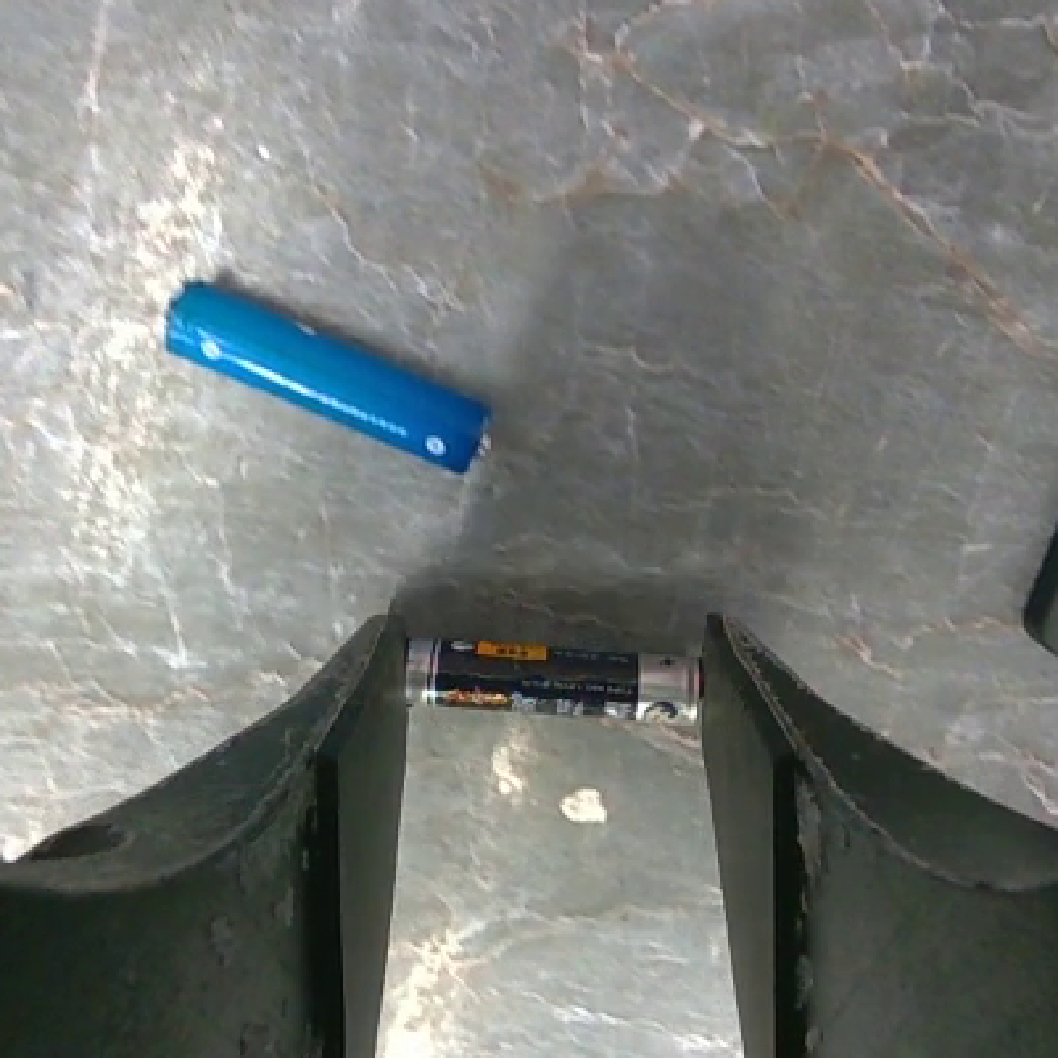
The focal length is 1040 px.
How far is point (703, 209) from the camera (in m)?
0.14
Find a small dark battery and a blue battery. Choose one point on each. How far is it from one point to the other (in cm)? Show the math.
Small dark battery: pixel (449, 671), depth ≈ 14.6 cm
Blue battery: pixel (220, 331), depth ≈ 13.0 cm
Offset across the image ≈ 5.3 cm
Depth offset = 14.6 − 13.0 = 1.6 cm
Total distance = √(offset across the image² + depth offset²) = √(5.3² + 1.6²) = 5.5 cm
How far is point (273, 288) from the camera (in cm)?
13.8
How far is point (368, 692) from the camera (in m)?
0.11
